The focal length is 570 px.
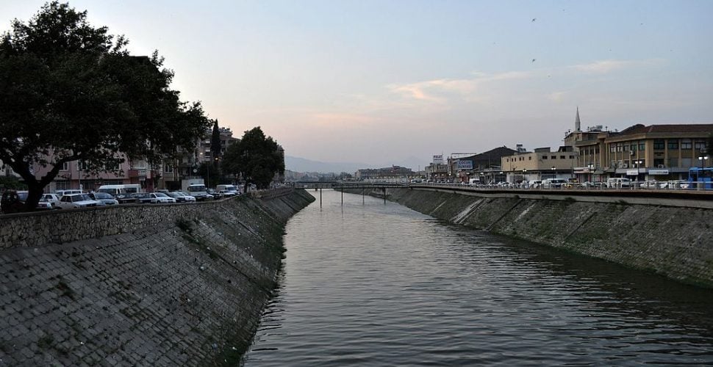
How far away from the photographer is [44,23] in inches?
1197

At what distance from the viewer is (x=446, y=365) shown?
23016 mm

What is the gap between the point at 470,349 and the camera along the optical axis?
82.5ft

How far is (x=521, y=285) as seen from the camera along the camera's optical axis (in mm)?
39125

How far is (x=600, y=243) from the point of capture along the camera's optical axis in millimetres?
50156

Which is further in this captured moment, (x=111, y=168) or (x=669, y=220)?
(x=669, y=220)

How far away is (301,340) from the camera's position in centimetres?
2636

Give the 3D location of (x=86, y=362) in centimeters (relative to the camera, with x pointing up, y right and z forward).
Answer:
(-519, -783, 1639)

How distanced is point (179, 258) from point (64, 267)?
11316 millimetres

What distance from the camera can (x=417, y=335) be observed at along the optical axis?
2717 cm

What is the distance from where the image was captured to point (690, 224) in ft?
137

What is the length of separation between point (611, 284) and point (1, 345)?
35633 mm

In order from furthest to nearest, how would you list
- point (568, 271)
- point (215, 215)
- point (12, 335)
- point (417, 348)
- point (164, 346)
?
point (215, 215)
point (568, 271)
point (417, 348)
point (164, 346)
point (12, 335)

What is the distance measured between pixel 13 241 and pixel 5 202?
12233 mm

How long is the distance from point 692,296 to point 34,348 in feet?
109

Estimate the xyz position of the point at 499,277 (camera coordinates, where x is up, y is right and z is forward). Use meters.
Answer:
(-7.04, 10.73, 42.47)

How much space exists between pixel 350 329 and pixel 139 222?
13775 millimetres

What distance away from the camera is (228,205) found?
68500 millimetres

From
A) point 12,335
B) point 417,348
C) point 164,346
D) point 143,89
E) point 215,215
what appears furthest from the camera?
point 215,215

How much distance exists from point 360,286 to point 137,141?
17.4 metres

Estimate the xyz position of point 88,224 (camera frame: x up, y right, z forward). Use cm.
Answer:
(-185, -1214, 2564)

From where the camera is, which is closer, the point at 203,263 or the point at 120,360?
the point at 120,360

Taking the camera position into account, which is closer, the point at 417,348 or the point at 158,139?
the point at 417,348
